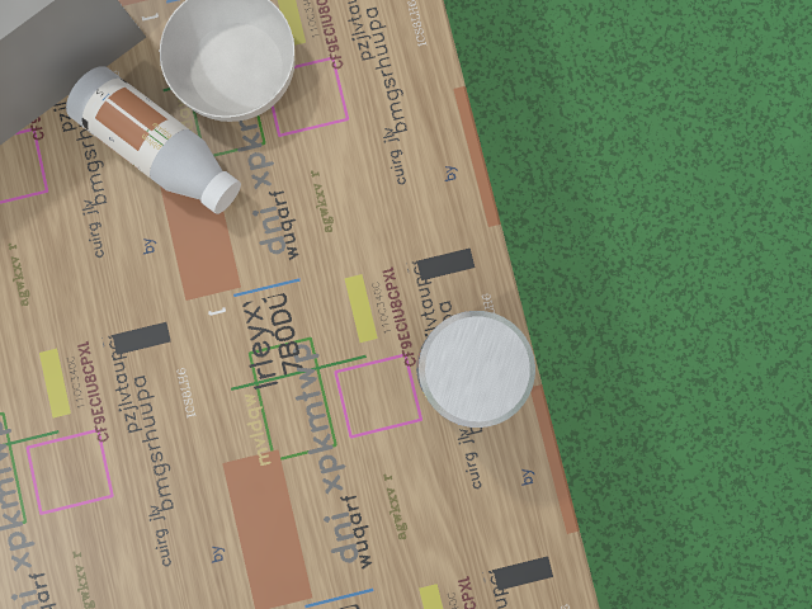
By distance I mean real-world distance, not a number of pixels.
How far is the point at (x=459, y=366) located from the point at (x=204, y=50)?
332 millimetres.
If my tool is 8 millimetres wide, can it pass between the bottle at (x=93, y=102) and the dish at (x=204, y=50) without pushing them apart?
Yes.
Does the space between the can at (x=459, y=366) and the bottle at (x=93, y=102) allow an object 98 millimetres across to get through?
Yes.
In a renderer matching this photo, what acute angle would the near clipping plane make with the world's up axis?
86°.
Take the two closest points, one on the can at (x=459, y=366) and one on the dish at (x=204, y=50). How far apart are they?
208 millimetres.
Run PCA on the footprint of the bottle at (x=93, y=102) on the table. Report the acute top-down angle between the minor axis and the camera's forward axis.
37°.
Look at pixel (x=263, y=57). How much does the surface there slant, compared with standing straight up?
90°.
